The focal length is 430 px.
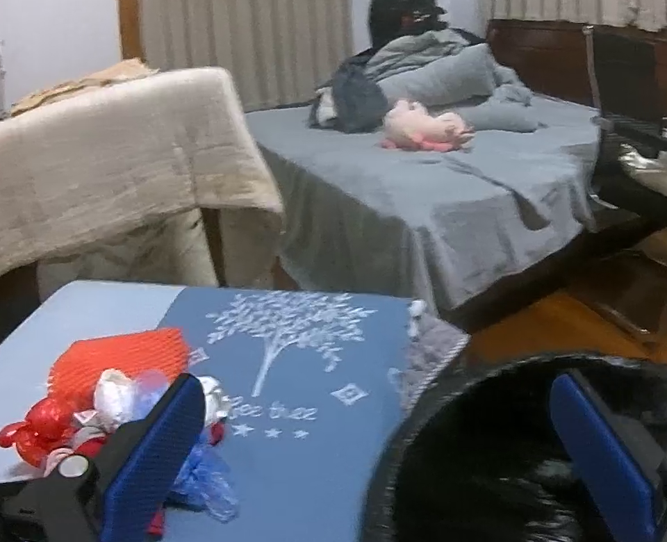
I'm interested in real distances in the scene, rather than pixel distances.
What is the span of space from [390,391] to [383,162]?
0.908 m

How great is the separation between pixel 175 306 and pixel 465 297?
2.516 feet

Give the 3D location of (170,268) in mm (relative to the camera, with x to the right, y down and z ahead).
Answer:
(-709, -5, 1762)

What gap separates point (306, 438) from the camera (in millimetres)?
370

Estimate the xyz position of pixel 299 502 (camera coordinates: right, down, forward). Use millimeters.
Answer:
(-32, 187, 311)

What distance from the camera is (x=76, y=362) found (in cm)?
37.9

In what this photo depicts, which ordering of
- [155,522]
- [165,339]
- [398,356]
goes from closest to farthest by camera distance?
[155,522] → [165,339] → [398,356]

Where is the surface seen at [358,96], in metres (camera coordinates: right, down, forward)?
(0.100, -0.757, 1.753)

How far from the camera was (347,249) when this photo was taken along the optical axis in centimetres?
123.4

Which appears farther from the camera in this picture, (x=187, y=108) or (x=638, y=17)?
(x=638, y=17)

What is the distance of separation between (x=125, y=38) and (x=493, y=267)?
2.528 metres

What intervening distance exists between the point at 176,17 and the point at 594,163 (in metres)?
2.477

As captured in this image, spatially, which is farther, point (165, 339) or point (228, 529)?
point (165, 339)

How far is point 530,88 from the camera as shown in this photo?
2670 millimetres

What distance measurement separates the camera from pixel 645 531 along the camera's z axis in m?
0.056

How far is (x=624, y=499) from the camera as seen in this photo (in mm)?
67

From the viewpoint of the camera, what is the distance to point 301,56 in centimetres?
273.9

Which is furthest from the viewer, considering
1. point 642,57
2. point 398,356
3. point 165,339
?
point 642,57

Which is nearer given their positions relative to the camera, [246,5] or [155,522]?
[155,522]

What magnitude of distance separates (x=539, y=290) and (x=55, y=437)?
1.411 metres

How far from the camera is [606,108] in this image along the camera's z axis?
1.070 metres

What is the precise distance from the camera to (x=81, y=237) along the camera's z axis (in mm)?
737

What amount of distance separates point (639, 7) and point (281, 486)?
9.456 ft
